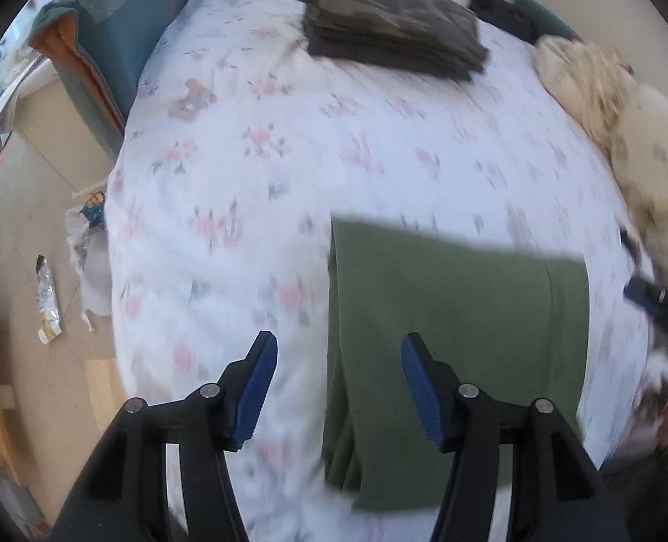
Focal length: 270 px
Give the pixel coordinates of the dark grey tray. can't see any dark grey tray
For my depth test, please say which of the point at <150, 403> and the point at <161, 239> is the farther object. the point at <161, 239>
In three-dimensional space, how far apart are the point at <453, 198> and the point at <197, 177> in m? about 0.265 meters
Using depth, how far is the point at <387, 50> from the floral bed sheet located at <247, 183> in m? about 0.275 meters
